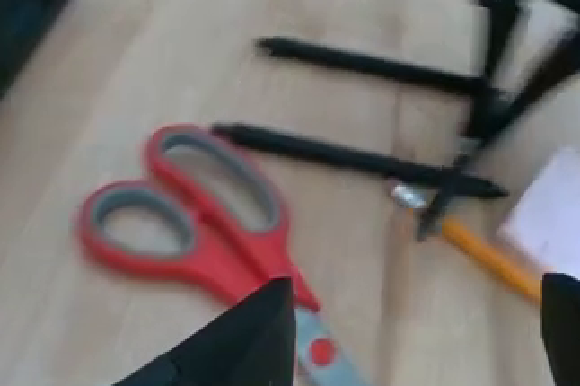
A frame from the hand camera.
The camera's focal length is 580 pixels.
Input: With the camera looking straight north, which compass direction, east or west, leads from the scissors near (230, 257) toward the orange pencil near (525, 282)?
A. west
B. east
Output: B.
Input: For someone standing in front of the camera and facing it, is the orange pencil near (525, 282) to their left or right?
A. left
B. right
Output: A.
